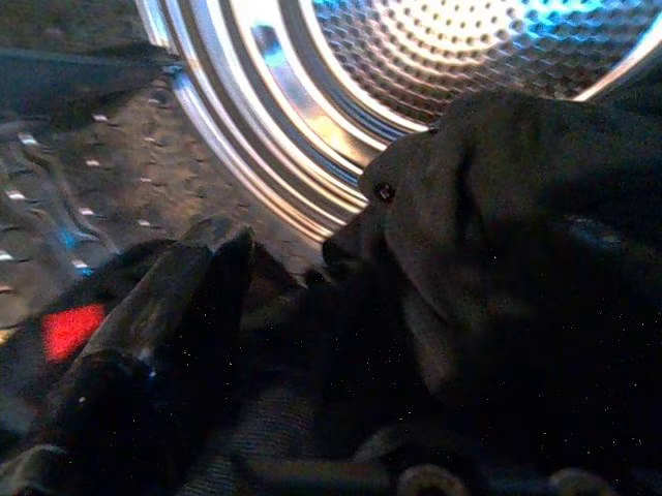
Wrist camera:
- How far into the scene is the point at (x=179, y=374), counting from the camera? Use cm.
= 6.2
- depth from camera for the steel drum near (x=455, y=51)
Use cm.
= 39.5
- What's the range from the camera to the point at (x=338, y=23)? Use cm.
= 42.1
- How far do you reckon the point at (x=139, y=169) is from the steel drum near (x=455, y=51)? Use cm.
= 31.7
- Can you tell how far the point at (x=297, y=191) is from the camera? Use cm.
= 46.3
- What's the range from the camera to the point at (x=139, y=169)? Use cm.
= 38.3
